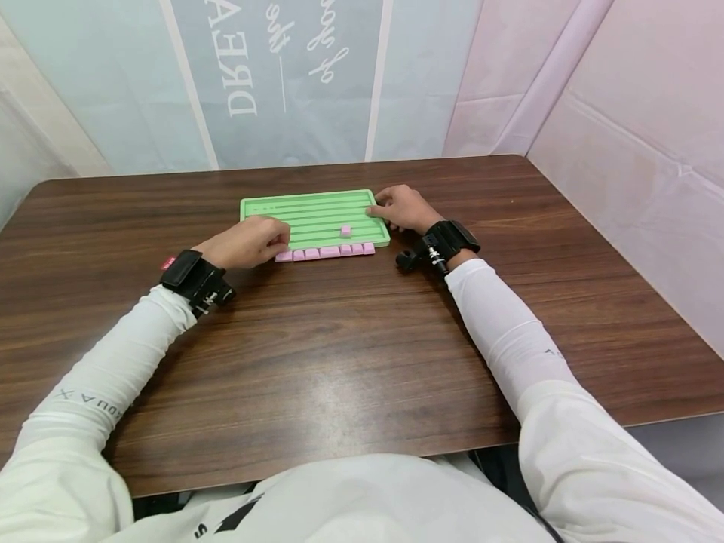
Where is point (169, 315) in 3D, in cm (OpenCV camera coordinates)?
(-20.7, 5.2, 36.1)

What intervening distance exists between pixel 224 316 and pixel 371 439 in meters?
0.247

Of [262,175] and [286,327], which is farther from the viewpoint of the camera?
[262,175]

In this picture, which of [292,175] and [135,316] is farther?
[292,175]

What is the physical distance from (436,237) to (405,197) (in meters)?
0.102

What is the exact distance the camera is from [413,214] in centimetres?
53.2

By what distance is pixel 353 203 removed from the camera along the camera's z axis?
2.003 ft

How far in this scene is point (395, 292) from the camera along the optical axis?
50.7 centimetres

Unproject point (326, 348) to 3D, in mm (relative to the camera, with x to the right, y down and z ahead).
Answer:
(-44, 108, 435)

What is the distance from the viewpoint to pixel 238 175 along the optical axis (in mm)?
686

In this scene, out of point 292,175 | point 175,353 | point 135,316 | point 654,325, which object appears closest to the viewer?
point 135,316

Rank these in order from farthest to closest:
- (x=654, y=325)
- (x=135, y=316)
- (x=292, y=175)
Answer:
(x=292, y=175), (x=654, y=325), (x=135, y=316)

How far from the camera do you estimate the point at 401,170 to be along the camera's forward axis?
73.4 cm

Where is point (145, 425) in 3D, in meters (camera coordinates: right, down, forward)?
(-0.231, 0.183, 0.355)

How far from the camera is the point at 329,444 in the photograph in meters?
0.360

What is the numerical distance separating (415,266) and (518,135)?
1.491ft

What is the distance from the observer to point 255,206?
597mm

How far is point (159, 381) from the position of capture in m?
0.389

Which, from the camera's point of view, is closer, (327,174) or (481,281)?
(481,281)

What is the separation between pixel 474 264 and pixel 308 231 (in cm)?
25.9

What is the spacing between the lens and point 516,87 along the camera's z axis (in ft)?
2.189

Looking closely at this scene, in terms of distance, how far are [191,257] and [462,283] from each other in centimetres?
33.0

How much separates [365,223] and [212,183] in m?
0.319
